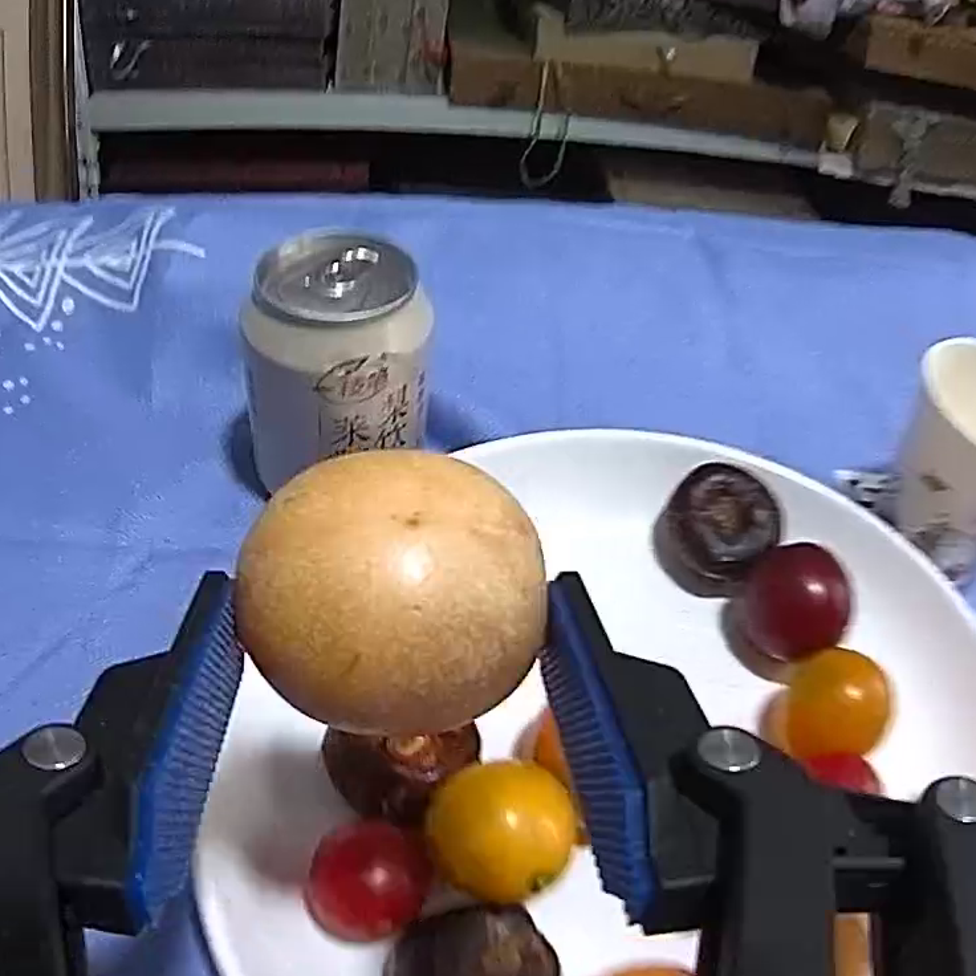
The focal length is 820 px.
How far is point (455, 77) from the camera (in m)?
1.141
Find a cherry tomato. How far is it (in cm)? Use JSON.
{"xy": [367, 881], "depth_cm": 16.7}
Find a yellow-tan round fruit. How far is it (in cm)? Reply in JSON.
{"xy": [389, 576], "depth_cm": 10.2}
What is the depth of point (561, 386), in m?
0.351
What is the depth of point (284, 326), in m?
0.253
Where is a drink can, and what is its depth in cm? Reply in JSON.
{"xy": [337, 306], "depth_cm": 25.2}
